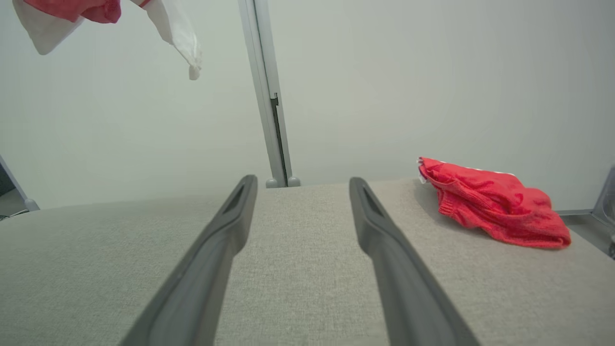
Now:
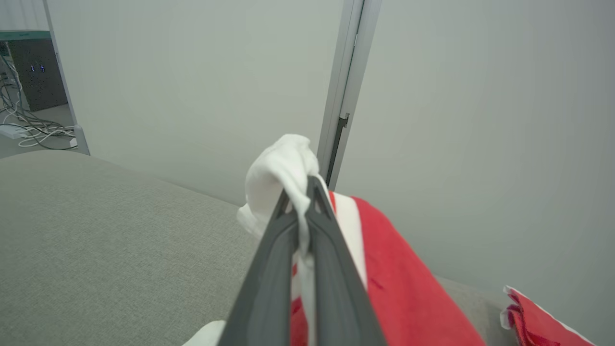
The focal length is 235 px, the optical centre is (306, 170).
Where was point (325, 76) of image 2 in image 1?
[246, 70]
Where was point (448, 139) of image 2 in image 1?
[356, 87]
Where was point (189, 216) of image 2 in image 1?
[171, 206]
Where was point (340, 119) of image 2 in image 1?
[271, 100]
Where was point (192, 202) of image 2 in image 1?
[170, 199]
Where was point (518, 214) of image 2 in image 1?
[428, 125]
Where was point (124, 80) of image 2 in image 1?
[65, 136]
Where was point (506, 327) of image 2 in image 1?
[424, 182]
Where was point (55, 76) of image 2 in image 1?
out of view
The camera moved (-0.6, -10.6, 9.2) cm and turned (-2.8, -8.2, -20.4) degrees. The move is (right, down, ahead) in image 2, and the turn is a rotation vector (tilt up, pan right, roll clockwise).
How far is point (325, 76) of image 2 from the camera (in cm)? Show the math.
Same point in image 1: (246, 70)
Lens distortion: small
Without the rotation = (246, 70) rotated by (2.8, 8.2, 20.4) degrees = (320, 49)
Disparity in y = 49 - 76 = -27 px
Pixels from centre = 49 - 170 = -121 px
Depth = (focal length * move down - pixels from centre * move ahead) / disparity = (235 * (-10.6) - (-121) * 9.2) / (-27) = (-2491 - (-1113.2)) / (-27) = -1377.8 / (-27) = 51.0 cm
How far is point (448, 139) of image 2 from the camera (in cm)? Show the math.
Same point in image 1: (356, 87)
Lens distortion: small
Without the rotation = (356, 87) rotated by (2.8, 8.2, 20.4) degrees = (423, 100)
Disparity in y = 100 - 139 = -39 px
Pixels from centre = 100 - 170 = -70 px
Depth = (focal length * move down - pixels from centre * move ahead) / disparity = (235 * (-10.6) - (-70) * 9.2) / (-39) = (-2491 - (-644)) / (-39) = -1847 / (-39) = 47.4 cm
